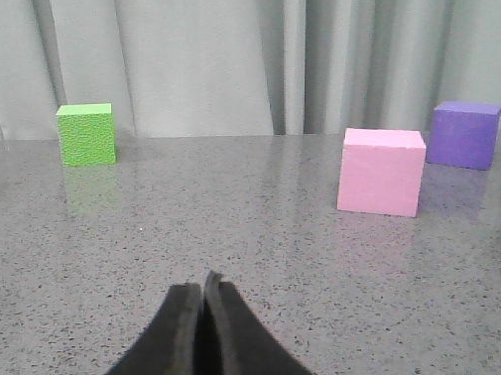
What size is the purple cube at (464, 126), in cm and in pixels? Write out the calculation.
Actual size ≈ 7.2 cm
Edges: (458, 166), (468, 102)
Size in pixels = sqrt((468 - 458)^2 + (166 - 102)^2) = 65 px
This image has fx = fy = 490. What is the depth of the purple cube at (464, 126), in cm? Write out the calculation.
Distance from the camera = focal length * actual size / size in pixels = 490 * 7.2 / 65 = 54.3 cm
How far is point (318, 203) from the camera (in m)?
0.442
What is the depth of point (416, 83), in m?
0.683
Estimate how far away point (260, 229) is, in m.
0.392
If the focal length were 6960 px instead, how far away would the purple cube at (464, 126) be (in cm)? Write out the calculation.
Distance from the camera = focal length * actual size / size in pixels = 6960 * 7.2 / 65 = 771.0 cm
